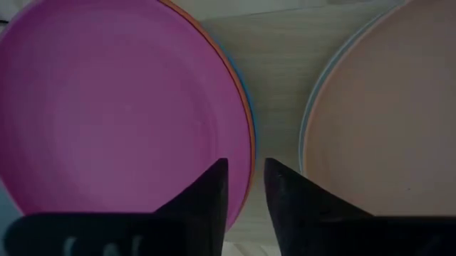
How much left-right adjustment before the fingers are lined up with the pink plate @ column 114, row 107?
=> It's 3.7 in to the left.
in gripper frame, up/down to the pink plate @ column 114, row 107?
=> Shift 0.6 in up to line up.
How much approach distance remains between the fingertips and the pink plate @ column 114, row 107?
=> I'd say 2.5 in.
